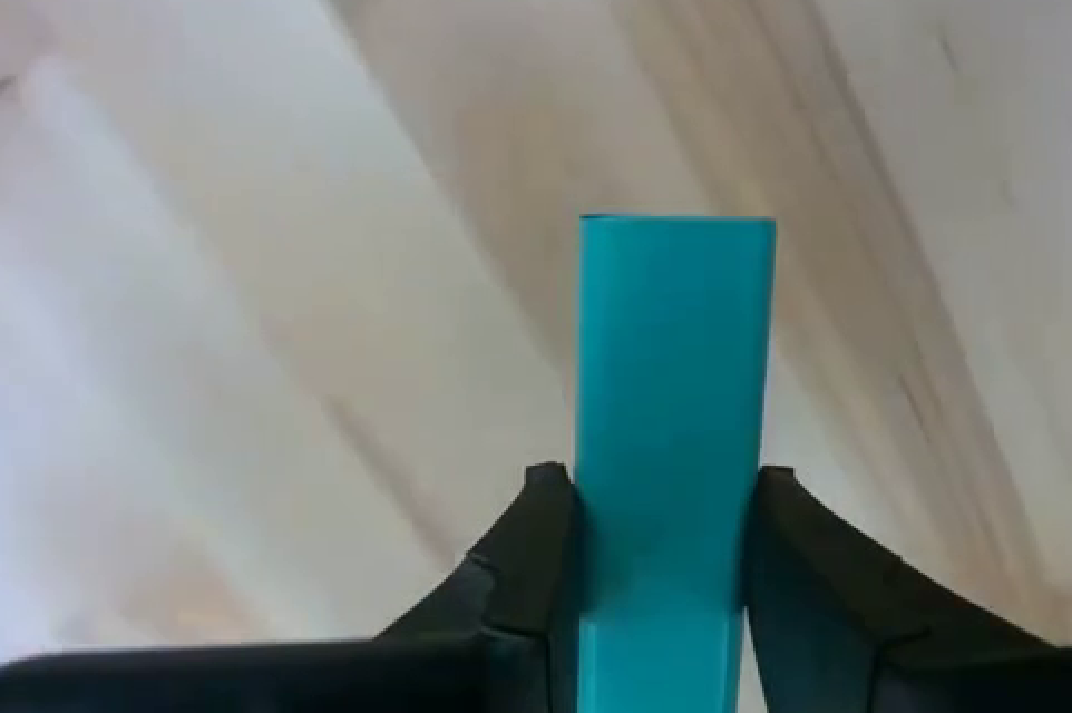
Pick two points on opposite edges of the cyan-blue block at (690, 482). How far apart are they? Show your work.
True span ≈ 2.3 cm
Edge pixels: (576, 479), (752, 484)
Span in the image = √((752 - 576)² + (484 - 479)²) = 176 px
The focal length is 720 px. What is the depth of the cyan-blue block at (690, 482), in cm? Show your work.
Distance = focal length × true span / span in the image = 720 × 2.3 / 176 = 9.4 cm
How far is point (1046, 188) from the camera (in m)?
0.144
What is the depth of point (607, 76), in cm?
13.2
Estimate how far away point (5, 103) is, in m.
0.128
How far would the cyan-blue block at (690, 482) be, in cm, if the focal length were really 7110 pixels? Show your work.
Distance = focal length × true span / span in the image = 7110 × 2.3 / 176 = 92.9 cm
